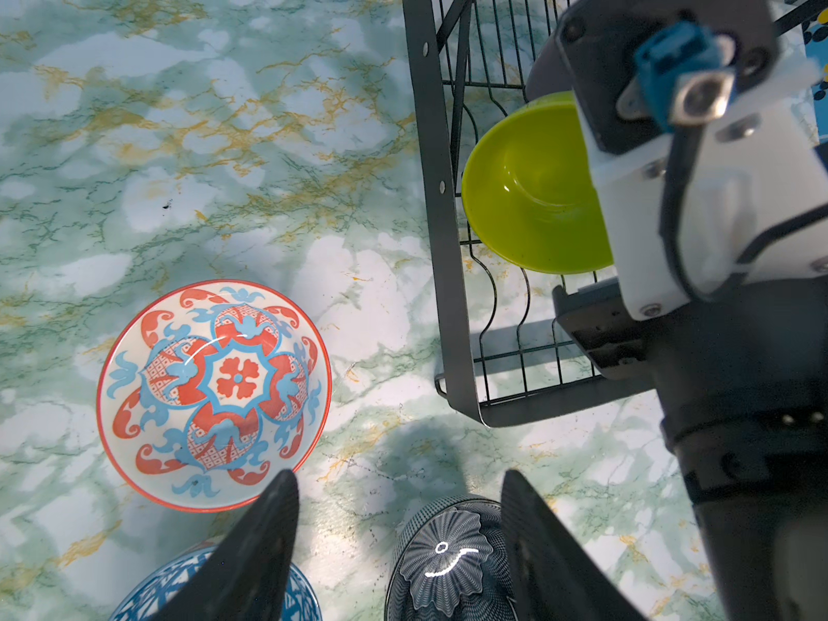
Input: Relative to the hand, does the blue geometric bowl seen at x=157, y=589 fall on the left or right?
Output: left
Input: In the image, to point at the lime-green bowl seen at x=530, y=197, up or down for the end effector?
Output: up
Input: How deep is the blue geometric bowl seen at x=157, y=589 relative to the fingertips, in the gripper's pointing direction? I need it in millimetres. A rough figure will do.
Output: 37 mm
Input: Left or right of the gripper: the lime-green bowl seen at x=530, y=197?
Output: right
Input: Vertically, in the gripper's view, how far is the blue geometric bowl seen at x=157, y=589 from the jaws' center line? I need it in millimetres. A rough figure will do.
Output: down 129 mm
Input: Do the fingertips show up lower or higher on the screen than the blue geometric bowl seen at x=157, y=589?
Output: higher
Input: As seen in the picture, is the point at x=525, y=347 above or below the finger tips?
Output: above
